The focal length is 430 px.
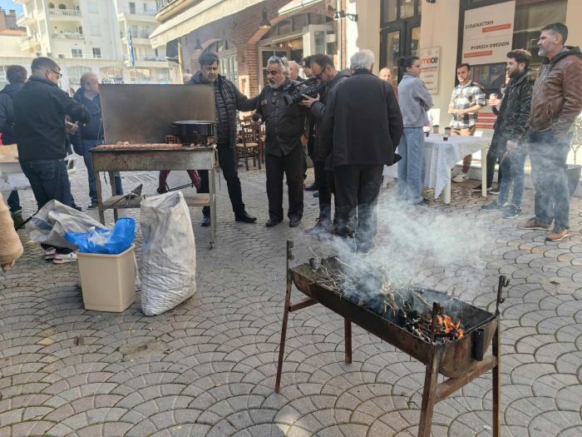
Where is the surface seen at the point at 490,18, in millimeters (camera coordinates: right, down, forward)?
(3593, -3600, 7680)

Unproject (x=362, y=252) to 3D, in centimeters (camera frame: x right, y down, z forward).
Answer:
(77, 37, 459)

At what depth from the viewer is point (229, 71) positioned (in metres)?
16.8

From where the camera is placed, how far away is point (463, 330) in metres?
1.95

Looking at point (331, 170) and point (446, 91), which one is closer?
point (331, 170)

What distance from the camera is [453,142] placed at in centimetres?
625

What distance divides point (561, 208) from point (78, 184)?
28.0 ft

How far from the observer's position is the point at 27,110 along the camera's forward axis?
4828 mm

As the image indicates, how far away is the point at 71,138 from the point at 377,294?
6.72m

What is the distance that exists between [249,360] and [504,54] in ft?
24.2

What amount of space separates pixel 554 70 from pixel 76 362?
16.9ft

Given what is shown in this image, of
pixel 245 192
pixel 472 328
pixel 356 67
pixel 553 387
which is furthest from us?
pixel 245 192

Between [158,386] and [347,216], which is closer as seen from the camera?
[158,386]

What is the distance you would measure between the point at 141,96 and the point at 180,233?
2.92 meters

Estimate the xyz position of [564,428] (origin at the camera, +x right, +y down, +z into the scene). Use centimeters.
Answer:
(141, 108, 220)

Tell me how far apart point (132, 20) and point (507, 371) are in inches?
2410

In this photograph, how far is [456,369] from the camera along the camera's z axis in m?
1.75

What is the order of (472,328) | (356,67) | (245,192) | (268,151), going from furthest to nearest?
(245,192) > (268,151) > (356,67) > (472,328)

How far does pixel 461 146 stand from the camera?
632cm

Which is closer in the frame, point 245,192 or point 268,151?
point 268,151

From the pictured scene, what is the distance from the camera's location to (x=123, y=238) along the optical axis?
3.52 m

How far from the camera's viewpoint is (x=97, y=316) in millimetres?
3539

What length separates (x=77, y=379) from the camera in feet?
8.91
